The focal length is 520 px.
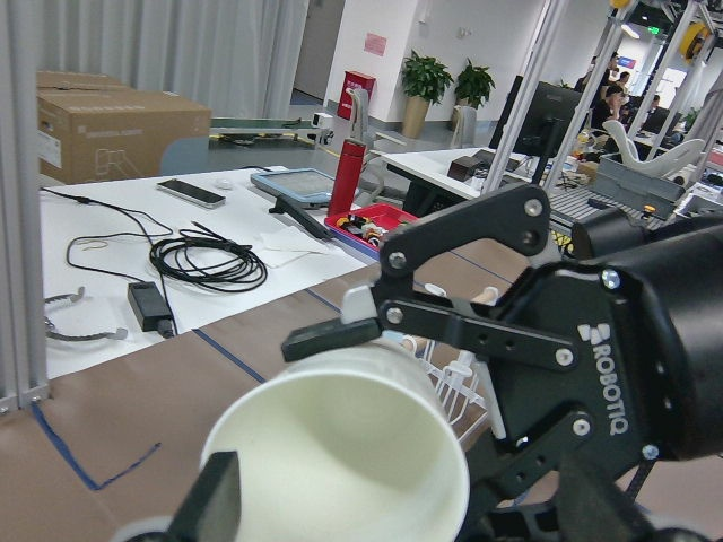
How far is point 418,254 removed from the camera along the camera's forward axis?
181 mm

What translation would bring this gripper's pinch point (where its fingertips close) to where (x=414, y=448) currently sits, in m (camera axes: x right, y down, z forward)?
(0.006, 0.006, 0.030)

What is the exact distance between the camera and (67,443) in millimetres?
538

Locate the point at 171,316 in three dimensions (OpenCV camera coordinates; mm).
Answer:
(-315, 71, 854)

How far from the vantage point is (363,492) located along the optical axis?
0.643ft

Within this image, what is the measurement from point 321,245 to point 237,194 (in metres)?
0.324

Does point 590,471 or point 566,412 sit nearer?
point 590,471

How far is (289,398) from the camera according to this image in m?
0.188

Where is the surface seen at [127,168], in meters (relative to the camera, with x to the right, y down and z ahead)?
(-1.310, -0.578, 2.893)

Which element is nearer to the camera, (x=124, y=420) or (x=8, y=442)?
(x=8, y=442)

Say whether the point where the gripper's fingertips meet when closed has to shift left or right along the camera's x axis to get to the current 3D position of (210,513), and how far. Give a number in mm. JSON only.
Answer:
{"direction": "left", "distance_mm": 46}

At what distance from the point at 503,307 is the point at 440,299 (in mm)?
23

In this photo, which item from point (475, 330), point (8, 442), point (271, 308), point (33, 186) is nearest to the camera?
point (475, 330)

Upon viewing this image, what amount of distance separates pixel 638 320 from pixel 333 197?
130.5 cm

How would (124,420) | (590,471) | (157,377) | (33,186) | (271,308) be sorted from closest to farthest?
(590,471)
(33,186)
(124,420)
(157,377)
(271,308)

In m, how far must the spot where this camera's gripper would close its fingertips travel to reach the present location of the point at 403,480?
0.036

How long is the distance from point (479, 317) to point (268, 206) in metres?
1.301

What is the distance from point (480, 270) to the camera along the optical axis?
4.042 ft

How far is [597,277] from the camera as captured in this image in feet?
0.584

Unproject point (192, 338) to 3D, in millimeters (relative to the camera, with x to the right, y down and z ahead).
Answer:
(-242, 91, 738)

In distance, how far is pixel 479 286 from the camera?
1.151 meters

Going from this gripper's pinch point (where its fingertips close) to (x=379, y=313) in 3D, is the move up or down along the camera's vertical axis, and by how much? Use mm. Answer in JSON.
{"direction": "up", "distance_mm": 43}

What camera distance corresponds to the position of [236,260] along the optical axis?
43.86 inches

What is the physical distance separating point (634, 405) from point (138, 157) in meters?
3.135

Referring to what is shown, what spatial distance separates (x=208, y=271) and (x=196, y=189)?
42.7cm

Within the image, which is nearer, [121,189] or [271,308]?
[271,308]

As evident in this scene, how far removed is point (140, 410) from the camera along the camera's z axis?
601 mm
